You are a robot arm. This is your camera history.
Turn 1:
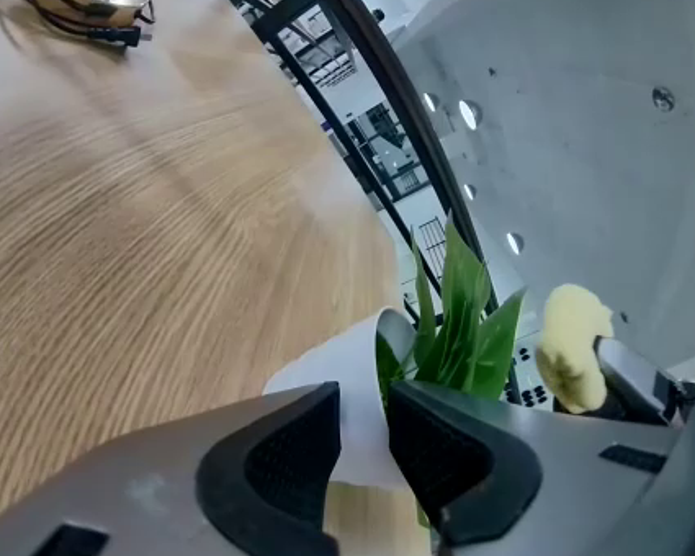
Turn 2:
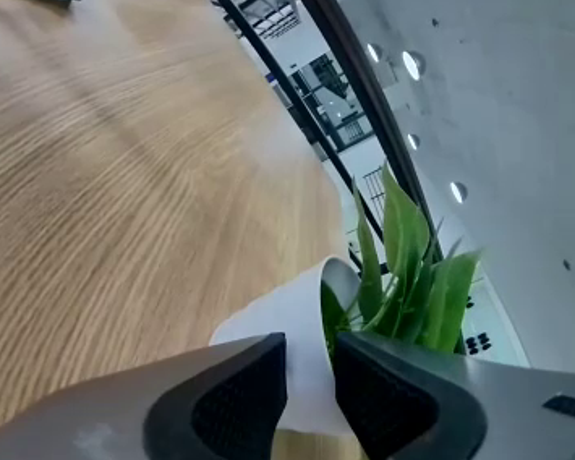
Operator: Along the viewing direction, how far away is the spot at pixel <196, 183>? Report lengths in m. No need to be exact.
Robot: 0.2
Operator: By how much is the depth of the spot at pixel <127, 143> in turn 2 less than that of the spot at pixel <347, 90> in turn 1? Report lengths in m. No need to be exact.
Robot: 5.4
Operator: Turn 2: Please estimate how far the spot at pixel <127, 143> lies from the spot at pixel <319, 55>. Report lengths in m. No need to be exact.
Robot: 7.4
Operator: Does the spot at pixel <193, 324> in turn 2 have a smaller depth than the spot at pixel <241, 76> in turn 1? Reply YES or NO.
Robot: YES.
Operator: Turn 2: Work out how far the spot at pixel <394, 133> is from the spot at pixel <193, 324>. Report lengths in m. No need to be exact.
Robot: 0.8
